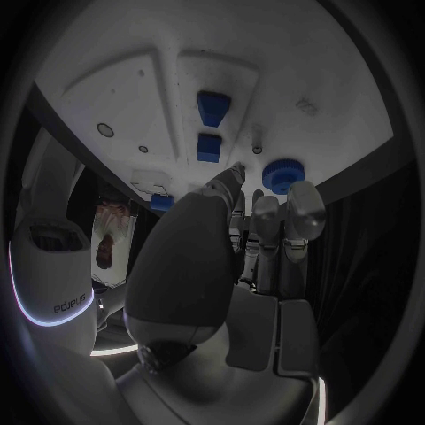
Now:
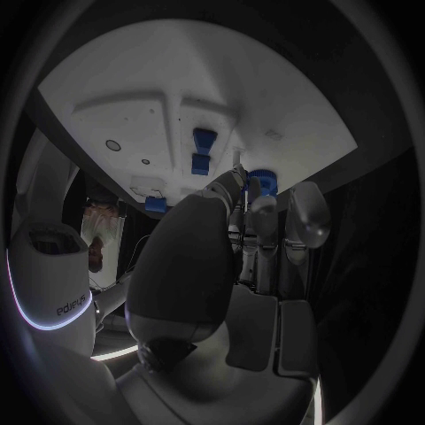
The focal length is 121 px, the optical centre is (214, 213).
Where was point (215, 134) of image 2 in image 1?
[228, 99]
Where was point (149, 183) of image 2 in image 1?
[151, 178]
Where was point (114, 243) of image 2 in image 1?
[125, 242]
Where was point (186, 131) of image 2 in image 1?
[187, 98]
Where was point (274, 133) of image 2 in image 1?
[307, 104]
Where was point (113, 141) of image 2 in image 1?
[105, 124]
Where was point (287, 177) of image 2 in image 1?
[316, 171]
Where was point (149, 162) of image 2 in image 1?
[147, 150]
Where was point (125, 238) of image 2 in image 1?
[136, 237]
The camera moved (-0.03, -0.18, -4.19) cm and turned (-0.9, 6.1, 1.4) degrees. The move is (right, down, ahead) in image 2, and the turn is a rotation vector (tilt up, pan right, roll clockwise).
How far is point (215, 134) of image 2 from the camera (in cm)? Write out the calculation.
Match in image 1: (228, 99)
Lens distortion: too large to triangulate
Depth ≈ 11.4 cm
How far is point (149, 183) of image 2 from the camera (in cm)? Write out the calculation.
Match in image 1: (151, 178)
Lens distortion: too large to triangulate
Depth ≈ 22.1 cm
